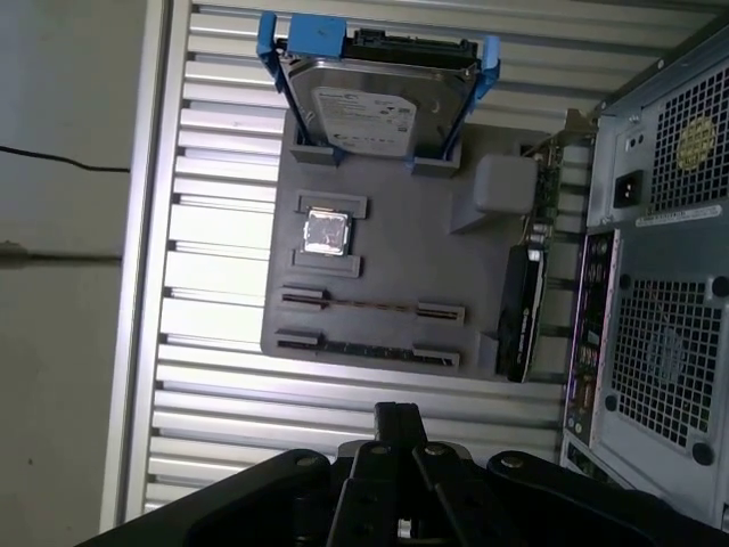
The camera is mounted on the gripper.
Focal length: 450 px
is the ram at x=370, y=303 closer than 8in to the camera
no

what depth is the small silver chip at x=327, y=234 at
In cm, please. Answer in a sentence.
The camera is separated from the small silver chip at x=327, y=234 by 35.3cm.

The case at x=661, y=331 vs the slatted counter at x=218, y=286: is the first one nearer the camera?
yes

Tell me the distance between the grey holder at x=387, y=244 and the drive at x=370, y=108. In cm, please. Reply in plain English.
Straight-line distance, the grey holder at x=387, y=244 to the drive at x=370, y=108: 12.3cm.

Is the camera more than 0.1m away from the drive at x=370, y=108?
yes

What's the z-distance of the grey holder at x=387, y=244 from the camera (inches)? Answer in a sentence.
The grey holder at x=387, y=244 is at a depth of 14.3in.

